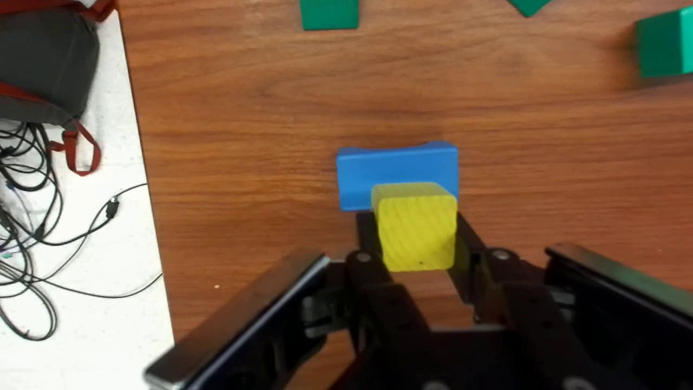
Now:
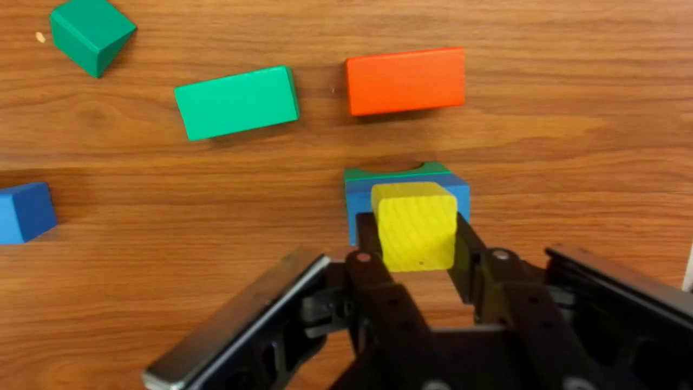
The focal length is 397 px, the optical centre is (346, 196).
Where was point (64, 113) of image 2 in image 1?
[480, 60]
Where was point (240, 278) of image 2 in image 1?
[644, 251]
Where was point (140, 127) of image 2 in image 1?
[564, 72]
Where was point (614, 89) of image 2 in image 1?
out of view
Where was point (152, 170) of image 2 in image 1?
[567, 123]
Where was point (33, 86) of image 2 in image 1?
[453, 31]
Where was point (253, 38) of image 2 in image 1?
out of view
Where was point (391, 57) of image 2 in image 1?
out of view
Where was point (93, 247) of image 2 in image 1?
[477, 217]
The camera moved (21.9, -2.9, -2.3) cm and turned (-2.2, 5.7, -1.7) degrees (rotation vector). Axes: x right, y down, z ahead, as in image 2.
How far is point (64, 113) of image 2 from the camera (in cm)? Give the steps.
In image 1: (480, 60)
Lens distortion: small
With the camera's turn undone = (480, 60) rotated by (2.2, -5.7, 1.7) degrees = (443, 50)
Disparity in x = 443 - 64 = 379 px
Pixels from centre = 443 - 346 = 97 px
Depth = (focal length × move right - pixels from centre × move ahead) / disparity = (397 × 21.9 - 97 × (-2.3)) / 379 = (8694.3 - (-223.1)) / 379 = 8917.4 / 379 = 23.5 cm
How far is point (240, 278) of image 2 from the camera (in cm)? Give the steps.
In image 1: (644, 251)
Lens distortion: small
With the camera's turn undone = (644, 251) rotated by (2.2, -5.7, 1.7) degrees = (584, 240)
Disparity in x = 584 - 240 = 344 px
Pixels from centre = 584 - 346 = 238 px
Depth = (focal length × move right - pixels from centre × move ahead) / disparity = (397 × 21.9 - 238 × (-2.3)) / 344 = (8694.3 - (-547.4)) / 344 = 9241.7 / 344 = 26.9 cm
